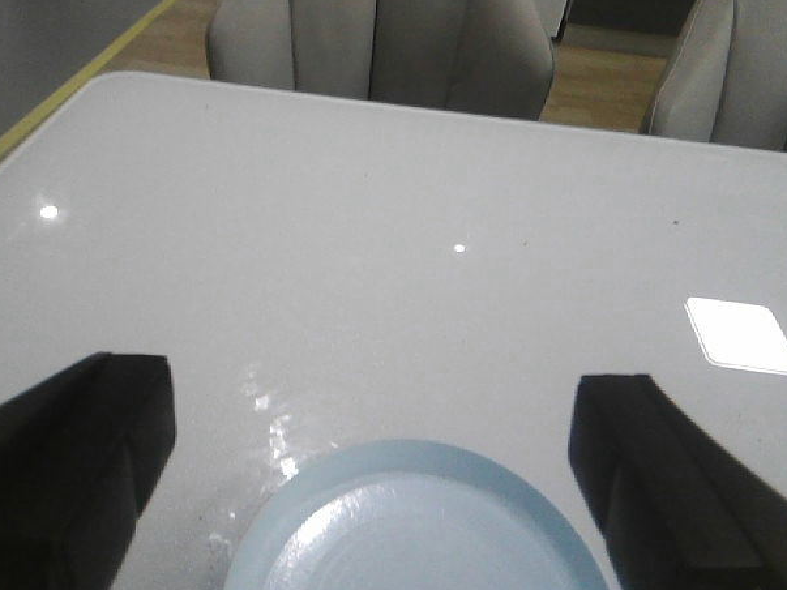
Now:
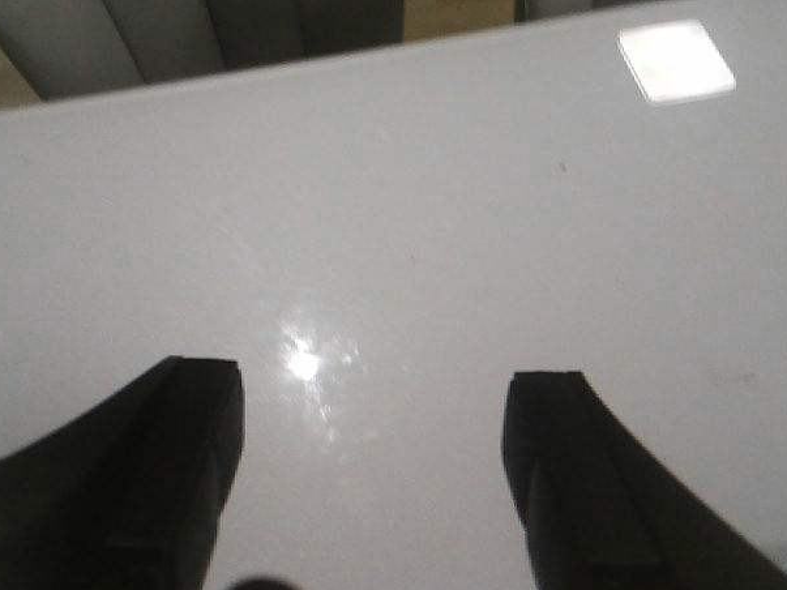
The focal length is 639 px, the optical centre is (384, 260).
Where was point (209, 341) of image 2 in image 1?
[326, 247]
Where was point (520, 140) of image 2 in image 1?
[636, 193]
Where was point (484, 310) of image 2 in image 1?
[587, 293]
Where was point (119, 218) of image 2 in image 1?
[271, 153]
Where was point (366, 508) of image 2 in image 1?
[446, 401]
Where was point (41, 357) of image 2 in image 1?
[175, 218]
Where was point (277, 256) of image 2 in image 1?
[400, 210]
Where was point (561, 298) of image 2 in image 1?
[664, 304]
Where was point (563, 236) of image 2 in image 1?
[669, 264]
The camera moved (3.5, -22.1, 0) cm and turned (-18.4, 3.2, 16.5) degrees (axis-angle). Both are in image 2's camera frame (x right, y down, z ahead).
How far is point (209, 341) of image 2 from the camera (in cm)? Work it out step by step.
In image 1: (326, 247)
Lens distortion: small
With the camera's turn undone = (326, 247) rotated by (18.4, -3.2, -16.5) degrees = (254, 59)
Parallax in y = 59 - 341 = -282 px
Pixels from centre = 59 - 260 = -201 px
Depth = (focal length × move down - pixels from centre × move ahead) / parallax = (639 × (-22.1) - (-201) × 0) / (-282) = (-14121.9 - 0) / (-282) = -14121.9 / (-282) = 50.1 cm
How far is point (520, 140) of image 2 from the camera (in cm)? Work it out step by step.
In image 1: (636, 193)
Lens distortion: small
With the camera's turn undone = (636, 193) rotated by (18.4, -3.2, -16.5) degrees = (558, -96)
Parallax in y = -96 - 140 = -236 px
Pixels from centre = -96 - 260 = -356 px
Depth = (focal length × move down - pixels from centre × move ahead) / parallax = (639 × (-22.1) - (-356) × 0) / (-236) = (-14121.9 - 0) / (-236) = -14121.9 / (-236) = 59.8 cm
